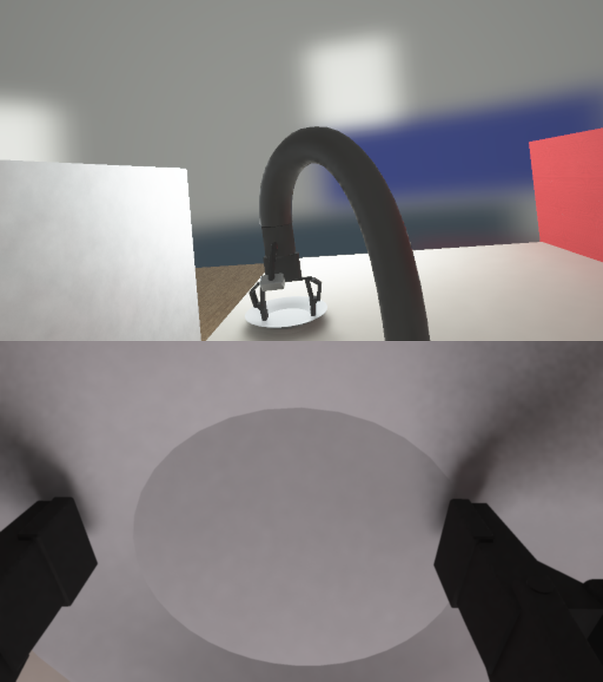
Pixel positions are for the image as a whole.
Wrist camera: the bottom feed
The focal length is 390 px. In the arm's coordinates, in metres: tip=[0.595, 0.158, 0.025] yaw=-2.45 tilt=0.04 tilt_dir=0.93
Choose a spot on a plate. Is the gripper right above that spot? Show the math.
Plate: pixel (294, 495)
Going straight down, the gripper lands at: (267, 515)
Gap right in the image ≈ 0.009 m
Gap up in the image ≈ 0.007 m
Image right, in the arm's axes = (cos(yaw), sin(yaw)) = (cos(-2.45), sin(-2.45)) = (-0.770, -0.638)
Image up, in the arm's axes = (-sin(yaw), cos(yaw)) = (0.638, -0.770)
Move = gap right × image right + gap up × image up = 0.009 × (-0.770, -0.638) + 0.007 × (0.638, -0.770) = (-0.002, -0.011) m
Goal = tip + move = (0.595, 0.158) + (-0.002, -0.011) = (0.593, 0.147) m
Length of the move = √((-0.002)² + (-0.011)²) = 0.011 m
Lined up (within 0.02 m)? 0.011 < 0.02, so yes
